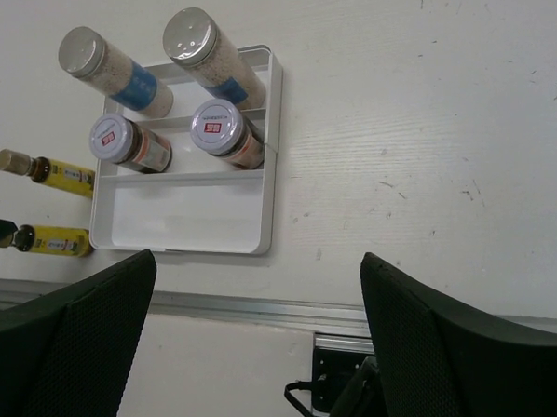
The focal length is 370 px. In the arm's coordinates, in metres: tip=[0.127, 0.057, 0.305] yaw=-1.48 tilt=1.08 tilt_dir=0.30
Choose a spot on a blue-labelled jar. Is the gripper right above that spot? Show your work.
Blue-labelled jar: pixel (88, 57)
Going straight down, the gripper lands at: (358, 271)
Offset right in the image: about -0.271 m
Offset up in the image: about 0.237 m
Image right, in the arm's axes = (cos(yaw), sin(yaw)) = (cos(-1.48), sin(-1.48)) = (0.091, -0.996)
Image up, in the arm's axes = (-sin(yaw), cos(yaw)) = (0.996, 0.091)
Move = offset right * image right + offset up * image up = -0.271 * (0.091, -0.996) + 0.237 * (0.996, 0.091) = (0.211, 0.291) m
New position = tip + move = (0.127, 0.057) + (0.211, 0.291) = (0.338, 0.348) m
Length of the move = sqrt(0.211^2 + 0.291^2) = 0.359 m
Lined up (within 0.02 m)? 0.359 >= 0.02, so no
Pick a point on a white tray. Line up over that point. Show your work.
White tray: pixel (204, 206)
Going straight down, the gripper lands at: (358, 271)
Offset right in the image: about -0.208 m
Offset up in the image: about 0.089 m
Image right, in the arm's axes = (cos(yaw), sin(yaw)) = (cos(-1.48), sin(-1.48)) = (0.091, -0.996)
Image up, in the arm's axes = (-sin(yaw), cos(yaw)) = (0.996, 0.091)
Move = offset right * image right + offset up * image up = -0.208 * (0.091, -0.996) + 0.089 * (0.996, 0.091) = (0.070, 0.215) m
New position = tip + move = (0.127, 0.057) + (0.070, 0.215) = (0.197, 0.272) m
Length of the move = sqrt(0.070^2 + 0.215^2) = 0.226 m
Lined up before moving (within 0.02 m)? 0.226 >= 0.02, so no
